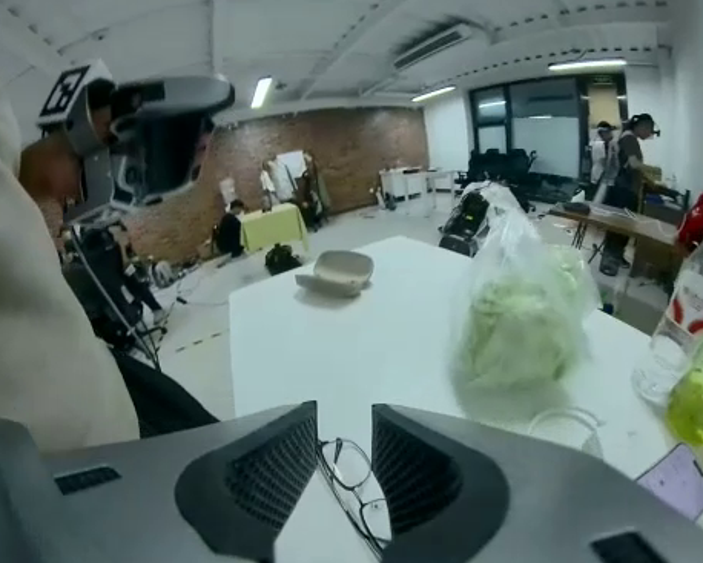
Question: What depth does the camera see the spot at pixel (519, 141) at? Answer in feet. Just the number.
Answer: 13.0

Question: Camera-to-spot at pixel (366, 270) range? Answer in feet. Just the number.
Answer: 1.8

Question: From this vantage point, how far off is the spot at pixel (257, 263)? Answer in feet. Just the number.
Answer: 10.4

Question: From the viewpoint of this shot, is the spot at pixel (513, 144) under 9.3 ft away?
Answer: no

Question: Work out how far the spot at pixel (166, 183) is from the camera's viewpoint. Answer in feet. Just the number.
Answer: 0.6

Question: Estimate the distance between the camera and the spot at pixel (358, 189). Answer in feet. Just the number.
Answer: 16.6

